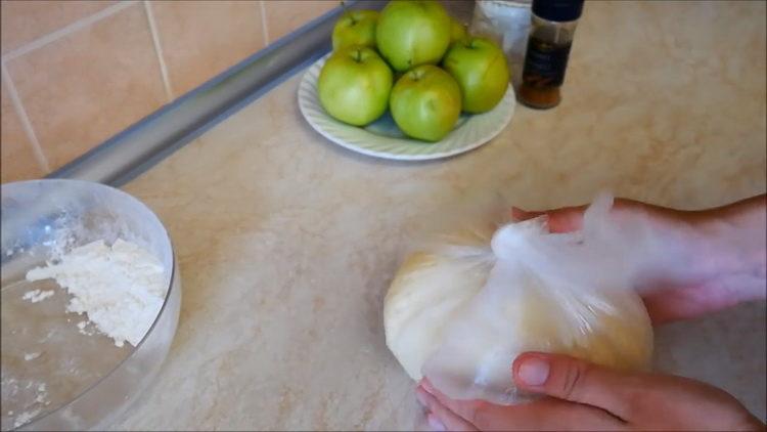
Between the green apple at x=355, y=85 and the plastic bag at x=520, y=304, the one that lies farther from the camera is the green apple.
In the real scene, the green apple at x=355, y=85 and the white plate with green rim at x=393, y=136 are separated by 6.6 centimetres, point to point.
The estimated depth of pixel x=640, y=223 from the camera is 82.2 centimetres.
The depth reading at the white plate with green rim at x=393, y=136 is 99.1 centimetres.
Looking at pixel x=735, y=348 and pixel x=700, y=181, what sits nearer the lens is pixel x=735, y=348.
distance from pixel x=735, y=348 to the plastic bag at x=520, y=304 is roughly 19.8 centimetres
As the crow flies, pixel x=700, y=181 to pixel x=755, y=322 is 17.0 centimetres.
